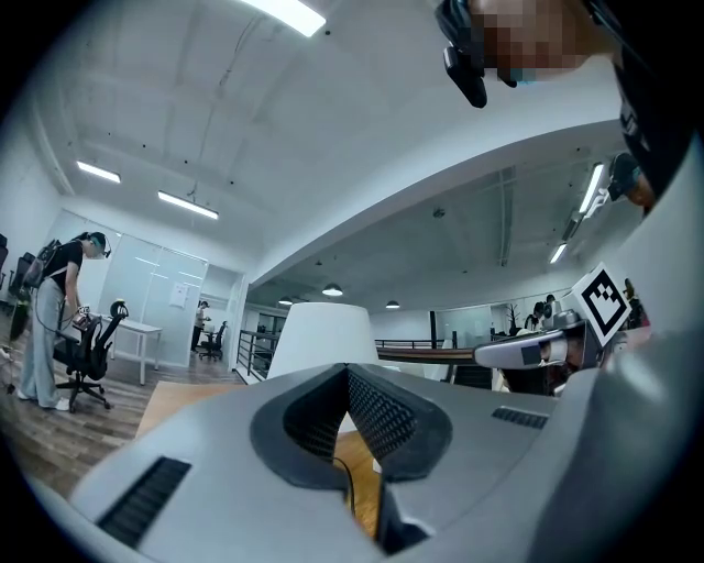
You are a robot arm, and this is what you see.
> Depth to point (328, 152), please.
Roughly 2.09 meters.
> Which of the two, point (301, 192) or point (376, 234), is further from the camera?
Point (376, 234).
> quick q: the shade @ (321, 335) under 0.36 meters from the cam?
Yes.
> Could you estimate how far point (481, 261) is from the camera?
Roughly 4.09 meters.
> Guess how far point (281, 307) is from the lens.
Roughly 5.94 meters.
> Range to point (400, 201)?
Roughly 1.29 meters.
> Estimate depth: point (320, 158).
Roughly 2.20 meters.
